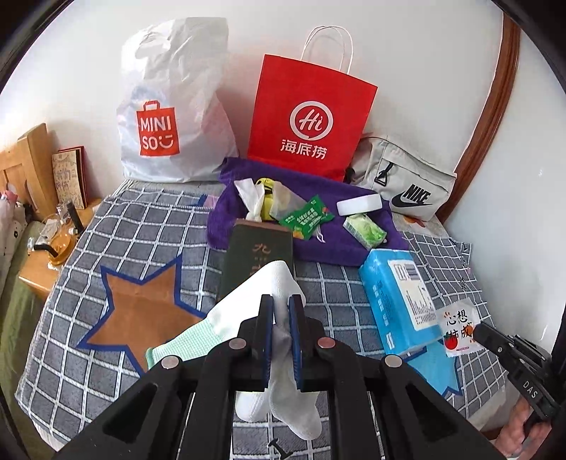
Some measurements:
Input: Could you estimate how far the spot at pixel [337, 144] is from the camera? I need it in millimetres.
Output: 412
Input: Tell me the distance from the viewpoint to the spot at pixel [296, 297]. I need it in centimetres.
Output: 11.6
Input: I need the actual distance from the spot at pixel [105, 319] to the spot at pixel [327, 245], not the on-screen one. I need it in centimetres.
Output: 32.8
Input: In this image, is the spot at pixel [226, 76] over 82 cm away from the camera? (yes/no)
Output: no
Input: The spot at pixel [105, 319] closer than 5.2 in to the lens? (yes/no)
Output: no
